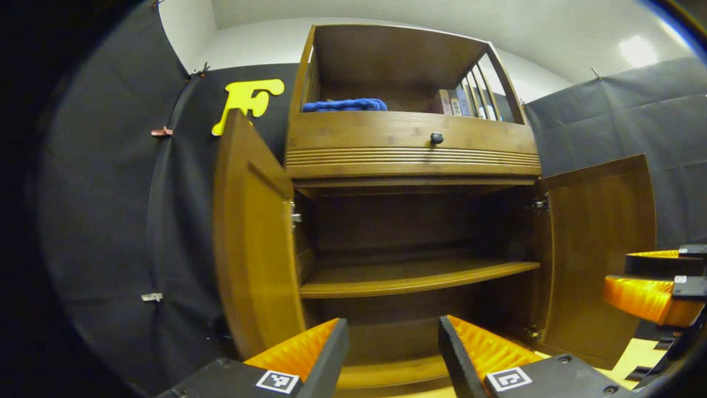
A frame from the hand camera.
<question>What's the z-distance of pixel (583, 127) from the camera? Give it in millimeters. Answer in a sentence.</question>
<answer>In this image, the depth of pixel (583, 127) is roughly 720 mm.</answer>
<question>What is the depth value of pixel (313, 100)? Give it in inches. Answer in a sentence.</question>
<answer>From the lens, pixel (313, 100) is about 27.6 in away.</answer>
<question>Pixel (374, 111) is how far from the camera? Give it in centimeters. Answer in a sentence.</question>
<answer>In camera coordinates, pixel (374, 111) has a depth of 45.9 cm.</answer>
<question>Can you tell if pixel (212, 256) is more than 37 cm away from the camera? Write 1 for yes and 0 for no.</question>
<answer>1</answer>
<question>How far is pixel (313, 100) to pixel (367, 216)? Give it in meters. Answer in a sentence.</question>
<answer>As the crow flies, pixel (313, 100) to pixel (367, 216) is 0.476 m.</answer>
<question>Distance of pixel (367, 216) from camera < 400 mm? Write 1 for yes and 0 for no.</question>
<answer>0</answer>
